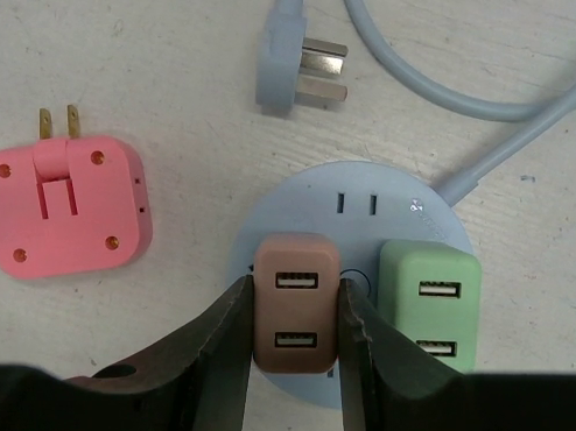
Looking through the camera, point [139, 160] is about 20.8 cm away.
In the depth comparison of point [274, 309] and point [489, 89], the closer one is point [274, 309].
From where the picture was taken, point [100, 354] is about 21.4 cm away.
